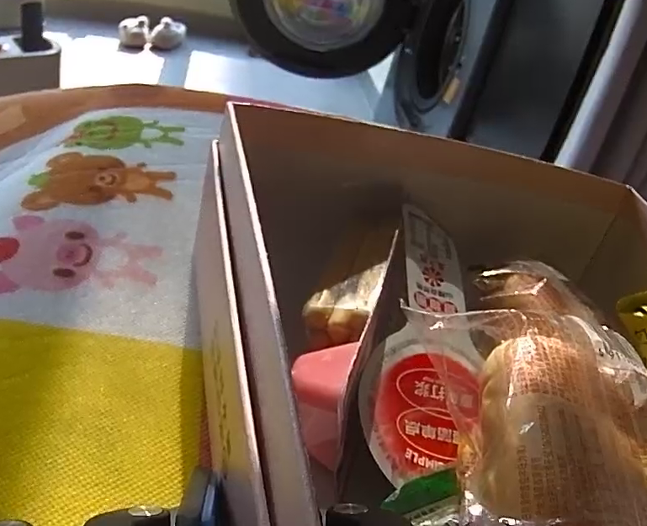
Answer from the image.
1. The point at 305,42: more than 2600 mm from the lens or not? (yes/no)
no
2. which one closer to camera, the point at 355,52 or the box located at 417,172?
box located at 417,172
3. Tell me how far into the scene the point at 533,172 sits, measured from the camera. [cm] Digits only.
26.5
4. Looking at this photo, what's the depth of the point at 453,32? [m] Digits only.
1.387
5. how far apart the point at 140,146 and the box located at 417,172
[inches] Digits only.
5.8
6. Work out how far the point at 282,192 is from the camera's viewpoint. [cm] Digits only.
23.7
